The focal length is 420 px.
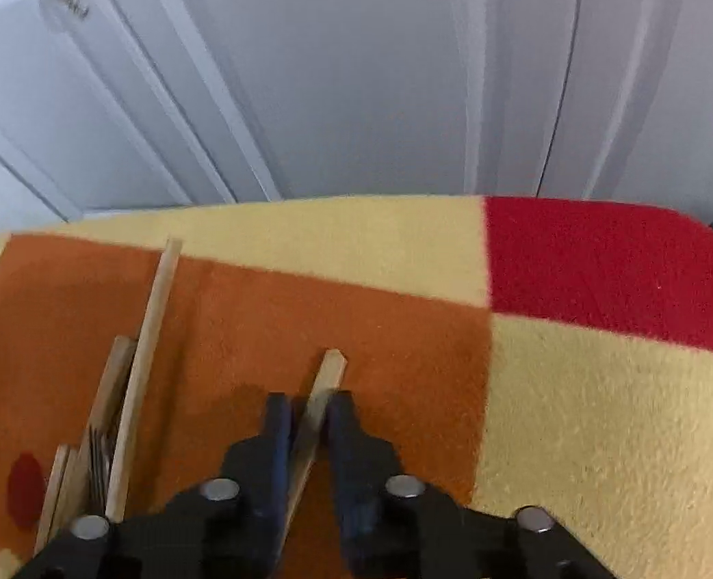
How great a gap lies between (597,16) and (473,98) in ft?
0.55

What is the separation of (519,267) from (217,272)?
4.32 inches

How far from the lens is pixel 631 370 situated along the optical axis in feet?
0.38

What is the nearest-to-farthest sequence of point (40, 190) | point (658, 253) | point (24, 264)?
point (658, 253) < point (24, 264) < point (40, 190)

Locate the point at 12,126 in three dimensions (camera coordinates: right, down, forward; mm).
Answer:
(-551, -279, 483)

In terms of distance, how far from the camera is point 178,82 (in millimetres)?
419

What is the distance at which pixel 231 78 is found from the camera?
0.41 metres

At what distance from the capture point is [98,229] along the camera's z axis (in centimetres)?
17.7

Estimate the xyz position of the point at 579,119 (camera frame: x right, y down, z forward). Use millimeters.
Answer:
(251, -186, 392)

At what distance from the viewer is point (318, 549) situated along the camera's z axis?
4.21 inches

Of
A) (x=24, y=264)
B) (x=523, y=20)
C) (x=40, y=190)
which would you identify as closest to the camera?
(x=24, y=264)

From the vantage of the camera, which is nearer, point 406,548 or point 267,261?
point 406,548

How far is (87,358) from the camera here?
14.6 centimetres

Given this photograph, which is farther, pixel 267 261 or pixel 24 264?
pixel 24 264

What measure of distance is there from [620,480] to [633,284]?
66 mm

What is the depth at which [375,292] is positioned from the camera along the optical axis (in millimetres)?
140

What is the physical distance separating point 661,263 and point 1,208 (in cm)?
91.8

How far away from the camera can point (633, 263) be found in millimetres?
130

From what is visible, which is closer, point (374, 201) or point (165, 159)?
point (374, 201)

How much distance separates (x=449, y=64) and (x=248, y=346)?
0.36 metres

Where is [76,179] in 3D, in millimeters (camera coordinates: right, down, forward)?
(-502, -208, 626)

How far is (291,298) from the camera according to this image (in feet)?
0.47

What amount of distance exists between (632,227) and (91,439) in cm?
21.9
